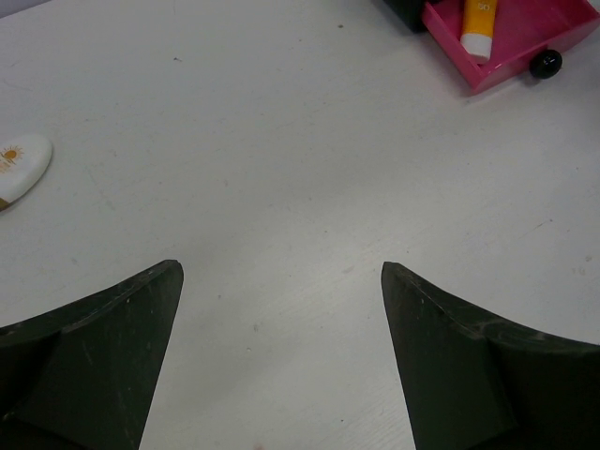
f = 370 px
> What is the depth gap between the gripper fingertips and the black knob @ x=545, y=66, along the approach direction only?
Approx. 31.0cm
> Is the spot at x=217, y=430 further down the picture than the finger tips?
Yes
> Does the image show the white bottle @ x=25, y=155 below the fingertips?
No
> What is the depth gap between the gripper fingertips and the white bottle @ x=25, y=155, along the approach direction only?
Approx. 21.4cm
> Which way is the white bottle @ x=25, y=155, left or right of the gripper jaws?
Left
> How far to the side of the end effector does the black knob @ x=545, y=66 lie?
Right 27.9cm
